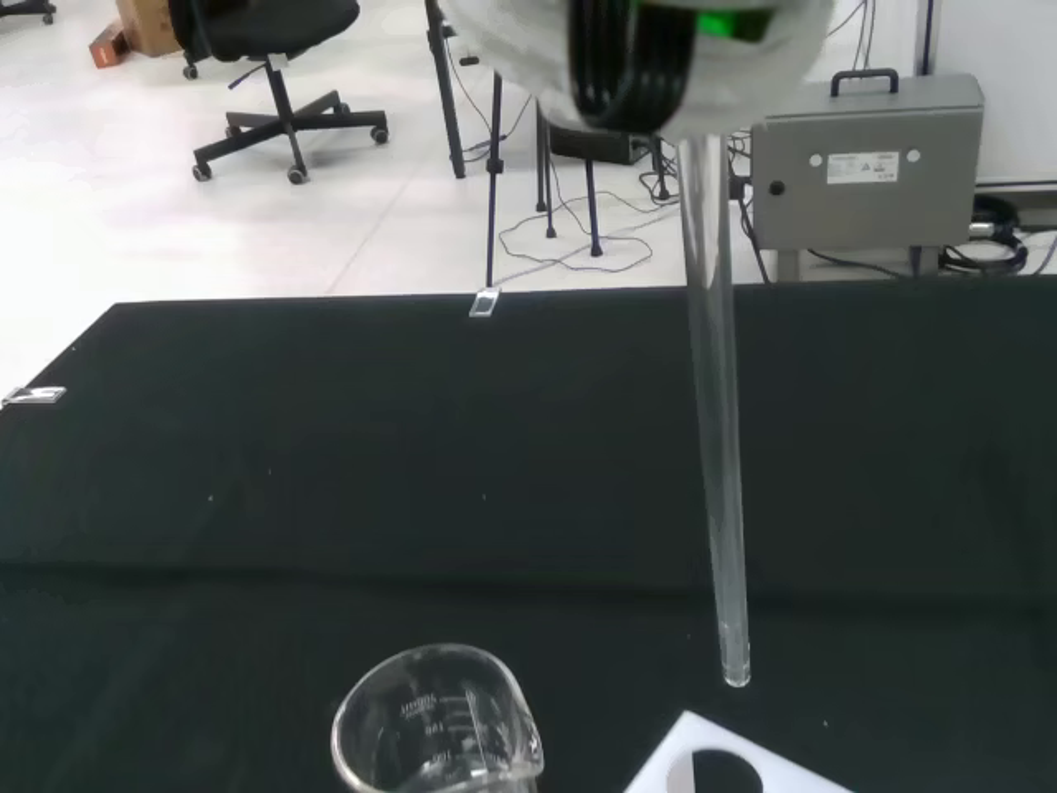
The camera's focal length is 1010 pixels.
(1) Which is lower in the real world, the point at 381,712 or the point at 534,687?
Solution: The point at 534,687.
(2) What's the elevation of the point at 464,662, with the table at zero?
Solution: 9.3 centimetres.
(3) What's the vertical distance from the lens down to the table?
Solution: 37.9 centimetres.
